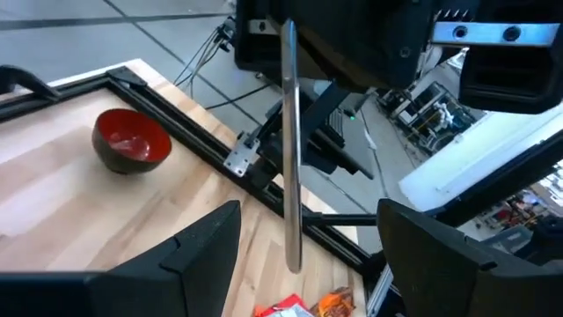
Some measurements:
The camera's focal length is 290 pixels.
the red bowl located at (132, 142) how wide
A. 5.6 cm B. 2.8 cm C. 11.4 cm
C.
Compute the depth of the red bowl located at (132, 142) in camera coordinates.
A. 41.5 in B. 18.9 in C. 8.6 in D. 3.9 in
B.
